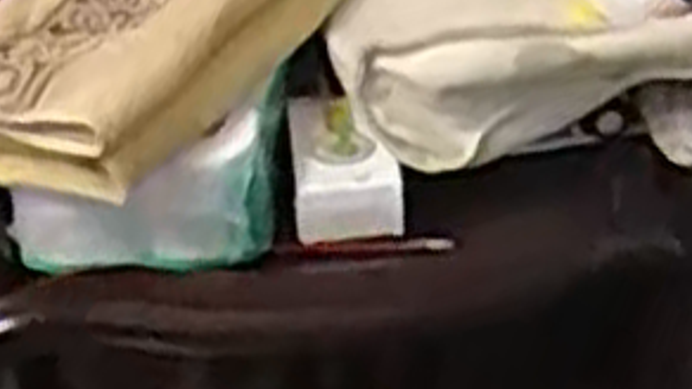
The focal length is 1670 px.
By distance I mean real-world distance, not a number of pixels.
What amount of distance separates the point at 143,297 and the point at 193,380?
7.3cm

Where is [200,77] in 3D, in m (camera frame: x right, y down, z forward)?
(-0.108, -0.088, 1.266)

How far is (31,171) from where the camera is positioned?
1.190 meters

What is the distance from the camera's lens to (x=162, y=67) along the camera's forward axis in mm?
1268

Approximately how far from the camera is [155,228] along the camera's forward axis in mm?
1230

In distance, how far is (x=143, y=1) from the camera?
1.304 m

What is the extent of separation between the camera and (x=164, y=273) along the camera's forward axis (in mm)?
1234

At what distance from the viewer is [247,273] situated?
1267 millimetres

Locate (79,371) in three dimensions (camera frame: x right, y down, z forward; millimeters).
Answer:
(-203, 135, 1318)

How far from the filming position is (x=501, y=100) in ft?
4.214

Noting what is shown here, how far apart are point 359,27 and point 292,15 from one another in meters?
0.199

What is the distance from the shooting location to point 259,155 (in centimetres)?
123.3

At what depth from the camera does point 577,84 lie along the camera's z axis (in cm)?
128.4

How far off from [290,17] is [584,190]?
0.275 meters

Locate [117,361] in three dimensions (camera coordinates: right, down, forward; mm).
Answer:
(-170, 125, 1286)

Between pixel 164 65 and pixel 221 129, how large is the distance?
7.7 cm
